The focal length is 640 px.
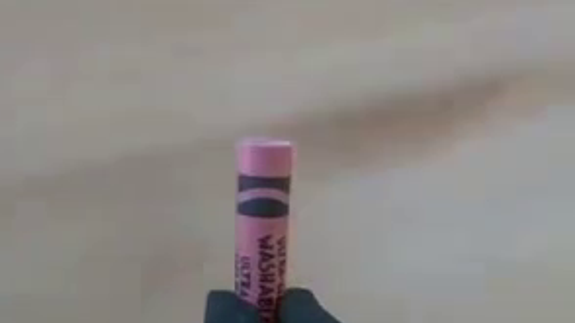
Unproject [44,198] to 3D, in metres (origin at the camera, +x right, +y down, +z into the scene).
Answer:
(-0.050, 0.008, 0.126)

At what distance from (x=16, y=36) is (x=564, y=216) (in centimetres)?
12.4

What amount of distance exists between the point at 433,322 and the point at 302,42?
66 mm

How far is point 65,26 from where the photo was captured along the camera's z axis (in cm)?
13.0

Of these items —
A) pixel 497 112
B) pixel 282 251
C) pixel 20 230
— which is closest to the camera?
pixel 282 251

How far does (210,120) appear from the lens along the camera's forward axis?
134 millimetres

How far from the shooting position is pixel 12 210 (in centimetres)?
12.4

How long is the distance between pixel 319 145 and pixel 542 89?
51mm

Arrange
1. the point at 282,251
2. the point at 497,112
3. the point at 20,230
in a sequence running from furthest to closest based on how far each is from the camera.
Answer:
1. the point at 497,112
2. the point at 20,230
3. the point at 282,251

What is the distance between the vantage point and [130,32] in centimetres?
13.2

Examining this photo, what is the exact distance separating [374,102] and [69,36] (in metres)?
0.066

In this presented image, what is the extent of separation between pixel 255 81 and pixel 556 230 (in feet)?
0.241

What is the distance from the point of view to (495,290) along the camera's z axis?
0.142 m

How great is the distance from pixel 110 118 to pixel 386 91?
59 mm

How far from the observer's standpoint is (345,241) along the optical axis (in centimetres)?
13.7

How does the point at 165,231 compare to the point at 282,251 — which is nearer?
the point at 282,251

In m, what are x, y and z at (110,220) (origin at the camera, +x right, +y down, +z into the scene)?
(-0.037, 0.012, 0.128)

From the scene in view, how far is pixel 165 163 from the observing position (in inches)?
5.17

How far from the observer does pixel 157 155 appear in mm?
131

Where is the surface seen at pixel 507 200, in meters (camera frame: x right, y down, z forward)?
(0.047, 0.009, 0.144)

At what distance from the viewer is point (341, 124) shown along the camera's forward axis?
13.9 centimetres

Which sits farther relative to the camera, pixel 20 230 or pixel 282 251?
pixel 20 230
